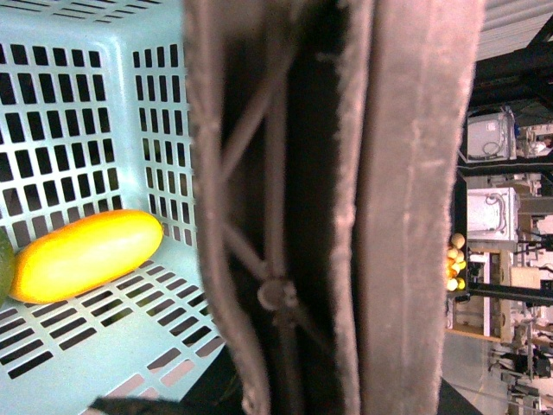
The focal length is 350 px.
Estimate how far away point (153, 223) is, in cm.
30.9
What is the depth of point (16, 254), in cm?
27.0
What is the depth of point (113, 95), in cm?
30.0
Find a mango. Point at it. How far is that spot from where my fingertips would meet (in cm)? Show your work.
Where the fingertips would meet: pixel (306, 284), depth ≈ 10.2 cm
Mango: pixel (86, 256), depth ≈ 27.1 cm
Ahead = object depth - fingertip depth = 27.1 - 10.2 = 16.9 cm
Right of the fingertips ≈ -15.9 cm
Down from the fingertips ≈ 1.4 cm
Total distance = √(ahead² + right² + down²) = √(16.9² + (-15.9)² + 1.4²) = 23.2 cm
